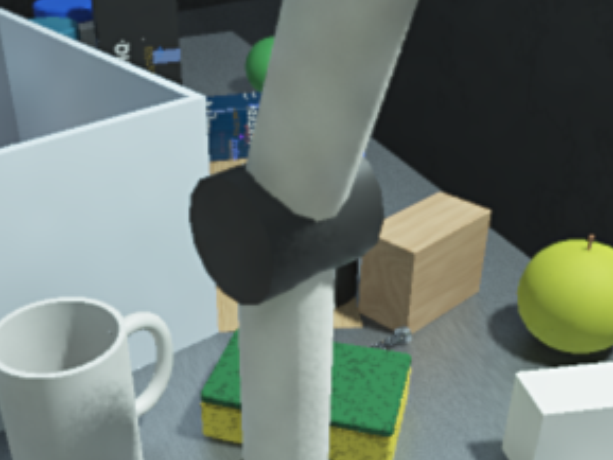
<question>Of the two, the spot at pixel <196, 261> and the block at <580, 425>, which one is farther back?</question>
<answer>spot at pixel <196, 261></answer>
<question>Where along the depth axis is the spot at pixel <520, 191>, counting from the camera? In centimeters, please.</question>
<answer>110.1</answer>
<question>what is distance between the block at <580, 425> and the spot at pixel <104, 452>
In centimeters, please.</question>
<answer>24.3</answer>
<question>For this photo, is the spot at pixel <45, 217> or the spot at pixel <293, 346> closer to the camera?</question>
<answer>spot at pixel <293, 346></answer>
